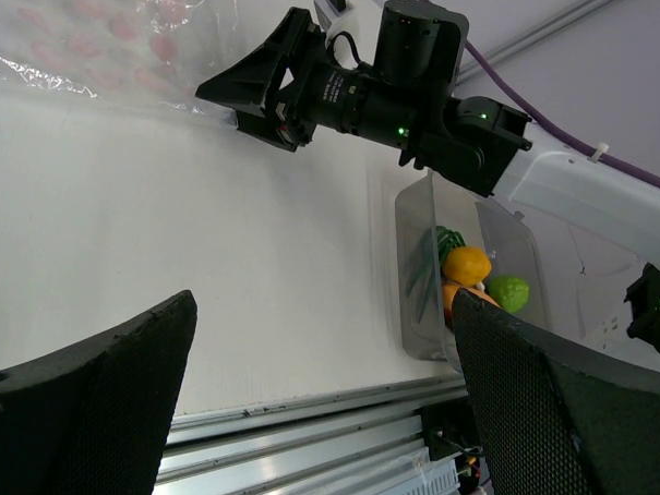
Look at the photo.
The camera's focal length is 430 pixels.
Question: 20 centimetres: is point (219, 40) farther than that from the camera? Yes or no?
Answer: yes

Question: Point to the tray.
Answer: (417, 254)

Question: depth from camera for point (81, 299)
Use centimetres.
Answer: 31.4 centimetres

